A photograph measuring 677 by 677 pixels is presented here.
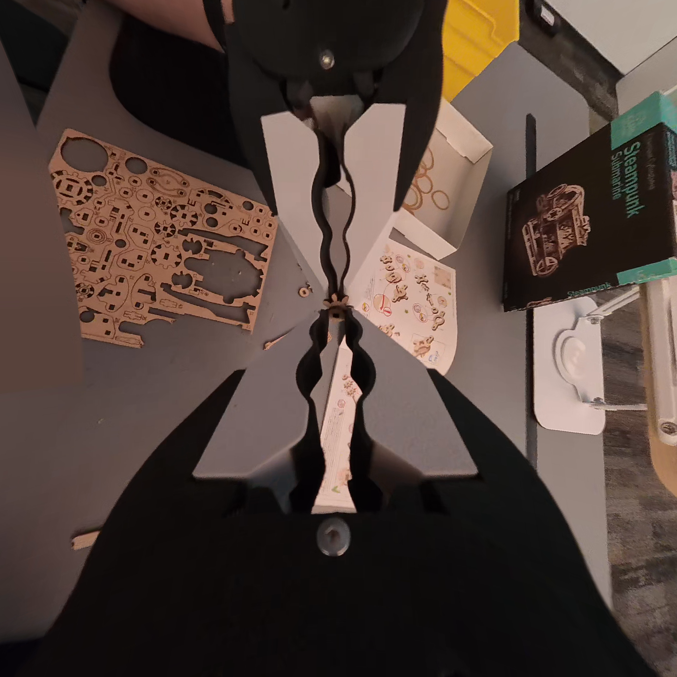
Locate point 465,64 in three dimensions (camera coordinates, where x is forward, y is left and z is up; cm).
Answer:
(35.7, -16.0, 34.5)

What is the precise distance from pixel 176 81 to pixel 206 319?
0.218 m

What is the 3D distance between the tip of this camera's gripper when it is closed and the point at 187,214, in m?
0.201

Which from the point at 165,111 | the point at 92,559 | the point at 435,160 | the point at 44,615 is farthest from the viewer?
the point at 435,160

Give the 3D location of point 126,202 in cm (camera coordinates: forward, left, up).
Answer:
(24.3, 18.2, 11.6)

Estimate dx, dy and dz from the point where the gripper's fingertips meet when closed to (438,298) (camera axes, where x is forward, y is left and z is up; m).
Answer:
(0.200, -0.126, 0.037)

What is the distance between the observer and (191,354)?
25.0 cm

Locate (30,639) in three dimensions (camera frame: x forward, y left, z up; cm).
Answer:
(19.0, 20.5, -20.1)

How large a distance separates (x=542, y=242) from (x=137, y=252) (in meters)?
0.458

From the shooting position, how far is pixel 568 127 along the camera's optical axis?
0.543 m

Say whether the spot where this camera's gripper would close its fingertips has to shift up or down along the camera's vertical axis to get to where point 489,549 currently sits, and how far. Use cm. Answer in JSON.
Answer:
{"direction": "down", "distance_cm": 4.9}

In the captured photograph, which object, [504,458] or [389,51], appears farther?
[389,51]

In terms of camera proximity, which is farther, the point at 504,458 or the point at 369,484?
the point at 369,484

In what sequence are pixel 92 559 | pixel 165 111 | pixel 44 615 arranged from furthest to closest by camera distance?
pixel 165 111 > pixel 44 615 > pixel 92 559

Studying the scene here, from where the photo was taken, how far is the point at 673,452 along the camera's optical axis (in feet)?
0.898

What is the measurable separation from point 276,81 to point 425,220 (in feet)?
0.960

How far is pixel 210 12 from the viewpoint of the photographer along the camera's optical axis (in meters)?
0.216

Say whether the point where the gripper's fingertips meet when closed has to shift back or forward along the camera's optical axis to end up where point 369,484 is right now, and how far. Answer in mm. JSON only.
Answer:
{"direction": "forward", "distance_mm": 130}

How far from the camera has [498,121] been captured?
0.462 meters

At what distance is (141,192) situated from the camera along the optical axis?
24.9cm

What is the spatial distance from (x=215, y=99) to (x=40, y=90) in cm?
22.6

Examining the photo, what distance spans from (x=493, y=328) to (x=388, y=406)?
0.376 meters

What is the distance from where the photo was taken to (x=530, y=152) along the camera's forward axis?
1.592 ft

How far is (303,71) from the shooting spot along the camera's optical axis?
0.375 ft

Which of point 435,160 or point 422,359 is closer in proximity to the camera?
point 422,359

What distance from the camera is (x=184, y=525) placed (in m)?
0.055

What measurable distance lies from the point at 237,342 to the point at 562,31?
11.300ft
